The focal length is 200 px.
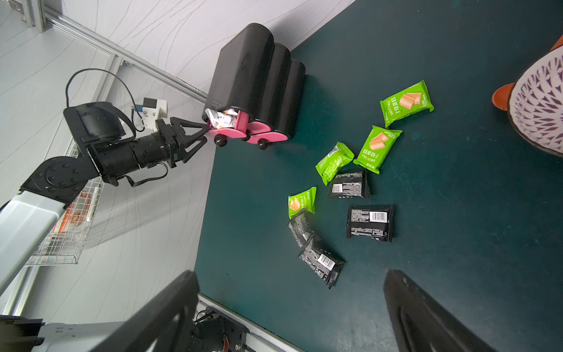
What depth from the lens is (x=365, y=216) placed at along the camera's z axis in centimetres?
32.9

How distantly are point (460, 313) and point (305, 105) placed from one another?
46.3 centimetres

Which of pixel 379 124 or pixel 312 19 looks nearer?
pixel 379 124

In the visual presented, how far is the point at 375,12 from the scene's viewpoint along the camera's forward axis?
1.427 feet

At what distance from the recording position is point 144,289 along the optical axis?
73.4 centimetres

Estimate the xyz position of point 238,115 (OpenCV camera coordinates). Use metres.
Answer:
(-0.094, -0.126, 0.441)

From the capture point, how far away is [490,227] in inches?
9.24

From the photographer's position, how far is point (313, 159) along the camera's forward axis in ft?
1.502

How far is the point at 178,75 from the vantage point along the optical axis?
2.736 ft

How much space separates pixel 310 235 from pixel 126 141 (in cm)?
38.6

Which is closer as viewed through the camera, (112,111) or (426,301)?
(426,301)

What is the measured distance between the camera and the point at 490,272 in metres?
0.226

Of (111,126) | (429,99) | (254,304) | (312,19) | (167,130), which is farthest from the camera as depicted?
(312,19)

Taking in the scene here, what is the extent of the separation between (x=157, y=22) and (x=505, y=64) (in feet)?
2.841

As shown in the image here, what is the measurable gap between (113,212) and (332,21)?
0.886m

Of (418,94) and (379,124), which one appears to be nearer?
(418,94)

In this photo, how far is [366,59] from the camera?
42.1cm

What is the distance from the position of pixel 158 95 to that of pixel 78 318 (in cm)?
75.3

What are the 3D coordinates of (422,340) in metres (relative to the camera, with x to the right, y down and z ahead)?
(0.054, 0.058, 0.075)

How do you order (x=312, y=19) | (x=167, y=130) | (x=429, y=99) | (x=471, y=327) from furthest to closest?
(x=312, y=19), (x=167, y=130), (x=429, y=99), (x=471, y=327)

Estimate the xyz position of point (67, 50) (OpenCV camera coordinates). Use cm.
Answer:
(-72.0, -39.4, 68.1)

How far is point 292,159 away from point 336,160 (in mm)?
140

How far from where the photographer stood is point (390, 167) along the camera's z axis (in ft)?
1.094
